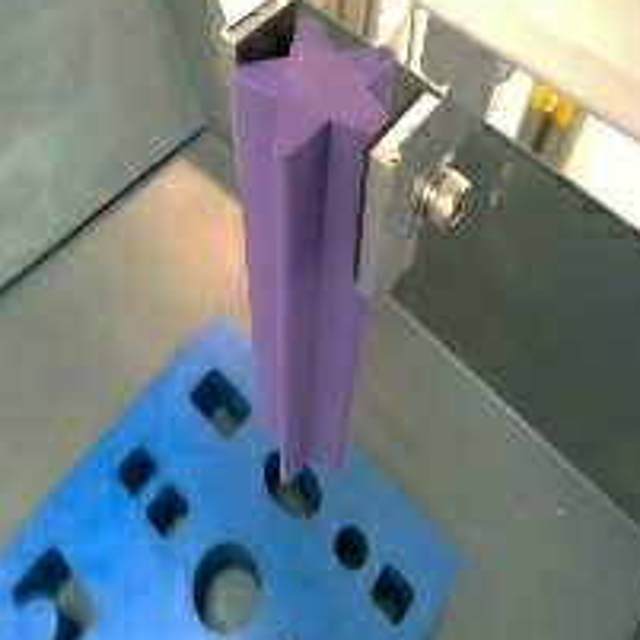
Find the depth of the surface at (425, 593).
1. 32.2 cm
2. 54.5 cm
1
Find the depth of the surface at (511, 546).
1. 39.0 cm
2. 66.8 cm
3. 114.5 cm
1
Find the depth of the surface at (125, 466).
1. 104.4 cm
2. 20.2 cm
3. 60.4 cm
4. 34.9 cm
4
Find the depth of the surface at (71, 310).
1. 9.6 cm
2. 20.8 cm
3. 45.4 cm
3
